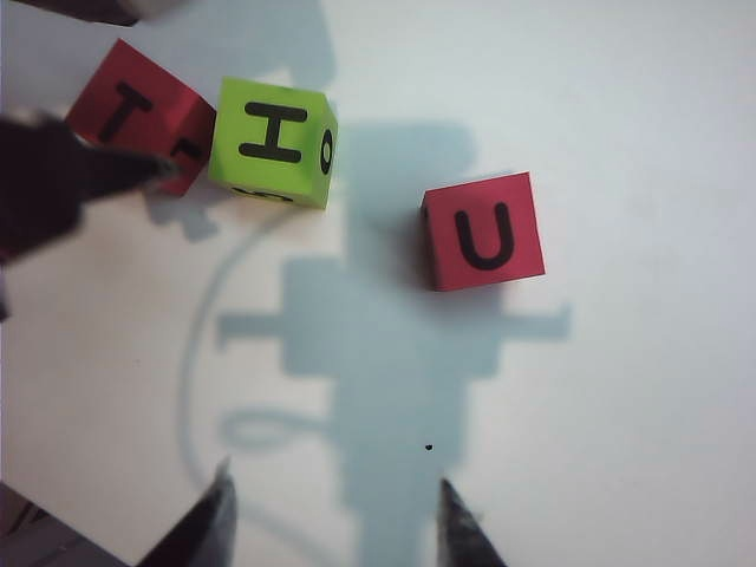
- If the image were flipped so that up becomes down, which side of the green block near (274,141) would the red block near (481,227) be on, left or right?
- right
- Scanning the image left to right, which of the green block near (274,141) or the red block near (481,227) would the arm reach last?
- the red block
